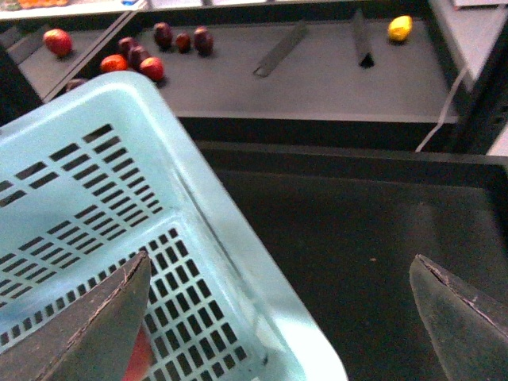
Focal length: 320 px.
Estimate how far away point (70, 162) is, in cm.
26.4
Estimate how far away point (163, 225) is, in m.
0.387
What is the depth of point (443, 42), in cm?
93.3
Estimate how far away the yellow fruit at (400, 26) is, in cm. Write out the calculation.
True size ≈ 7.8 cm
Opposite edges: (400, 17), (400, 41)
Size in the image = 41 - 17 = 24 px
Distance = focal length · true size / size in the image = 320 · 7.8 / 24 = 104.0 cm
